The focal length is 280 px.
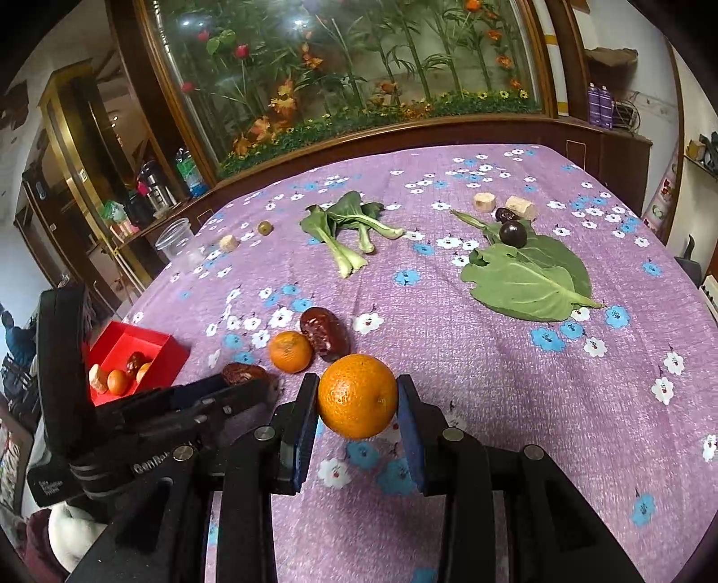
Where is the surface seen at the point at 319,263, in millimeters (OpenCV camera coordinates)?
(-40, -52, 309)

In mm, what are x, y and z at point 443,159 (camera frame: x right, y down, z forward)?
(174, -296, 465)

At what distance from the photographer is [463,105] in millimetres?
919

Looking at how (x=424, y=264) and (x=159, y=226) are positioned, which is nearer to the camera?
(x=424, y=264)

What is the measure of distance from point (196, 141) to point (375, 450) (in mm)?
1636

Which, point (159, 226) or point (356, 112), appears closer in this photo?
point (356, 112)

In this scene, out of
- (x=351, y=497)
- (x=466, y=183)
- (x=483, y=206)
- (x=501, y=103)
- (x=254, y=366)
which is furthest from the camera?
(x=501, y=103)

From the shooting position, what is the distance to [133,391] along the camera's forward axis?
0.25 metres

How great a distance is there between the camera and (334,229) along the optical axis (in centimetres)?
34.5

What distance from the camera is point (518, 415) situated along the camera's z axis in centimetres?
13.6

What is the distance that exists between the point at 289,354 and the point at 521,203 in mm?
286

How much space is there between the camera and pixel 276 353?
200mm

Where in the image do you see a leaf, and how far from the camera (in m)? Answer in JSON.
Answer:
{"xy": [529, 280], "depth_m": 0.190}

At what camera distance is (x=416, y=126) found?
0.97m

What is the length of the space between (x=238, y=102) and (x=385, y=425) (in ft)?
5.07

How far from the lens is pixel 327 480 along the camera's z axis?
0.469 feet

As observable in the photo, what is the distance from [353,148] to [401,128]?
0.24 m

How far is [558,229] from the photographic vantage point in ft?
0.79
